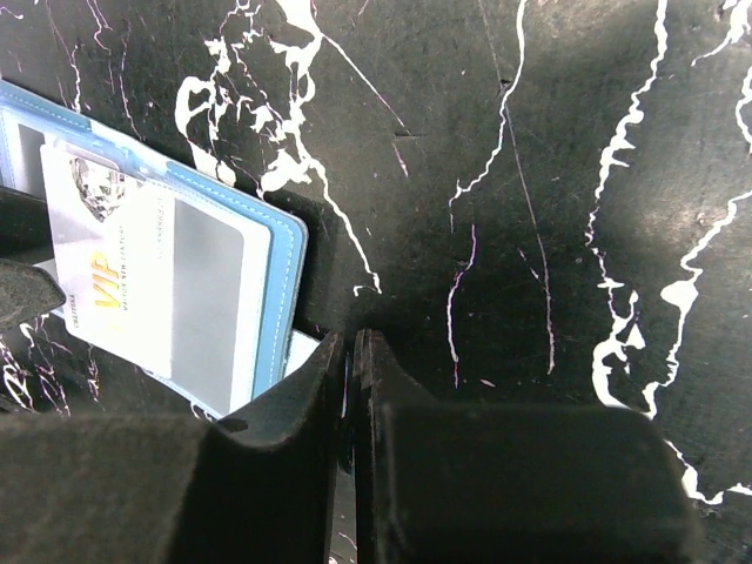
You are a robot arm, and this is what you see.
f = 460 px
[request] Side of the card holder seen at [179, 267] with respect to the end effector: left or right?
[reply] Left.
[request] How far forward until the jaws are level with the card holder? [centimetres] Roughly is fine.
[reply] 3 centimeters.
